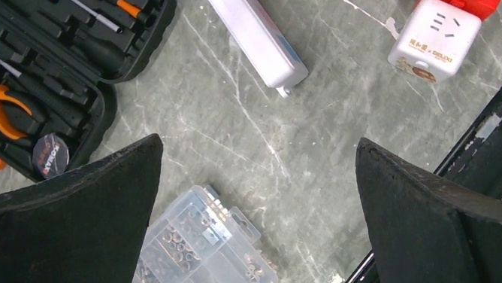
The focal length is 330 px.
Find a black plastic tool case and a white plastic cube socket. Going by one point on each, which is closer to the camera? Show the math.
Black plastic tool case: at (34, 28), depth ~ 40.1 cm
White plastic cube socket: at (440, 32), depth ~ 28.7 cm
Compare the depths: 28.7 < 40.1
Answer: white plastic cube socket
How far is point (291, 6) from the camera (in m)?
0.37
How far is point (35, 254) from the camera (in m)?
0.07
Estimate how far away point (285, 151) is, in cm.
36.8
